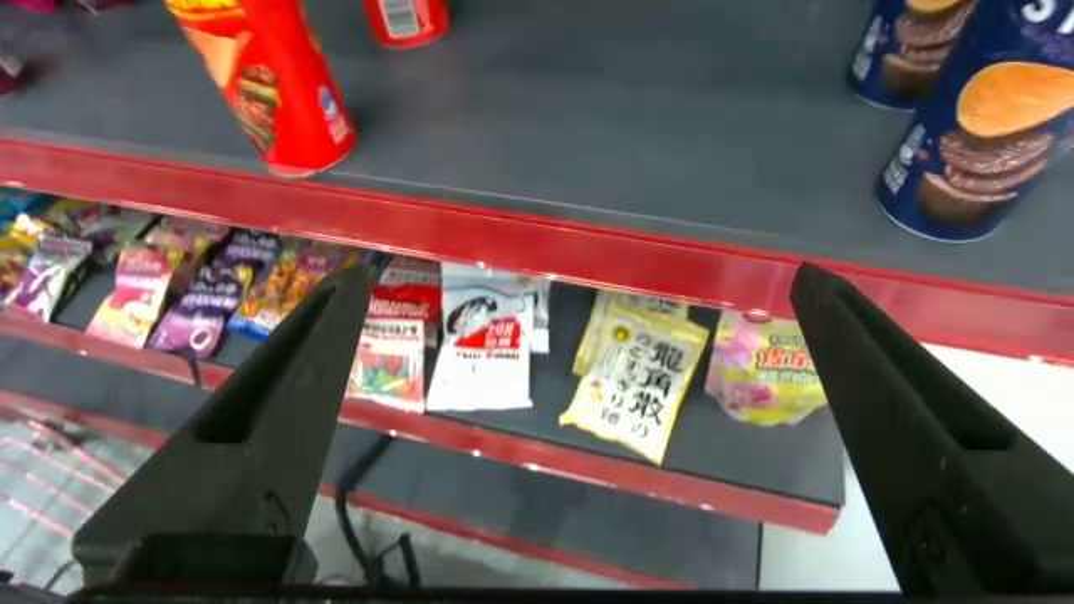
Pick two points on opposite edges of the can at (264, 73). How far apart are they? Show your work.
Real span ≈ 5.8 cm
Edge pixels: (225, 97), (312, 44)
Span in the image = sqrt((312 - 225)^2 + (97 - 44)^2) = 102 px
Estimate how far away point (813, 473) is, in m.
0.66
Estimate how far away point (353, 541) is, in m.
1.09
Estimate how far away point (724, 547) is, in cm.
100.8
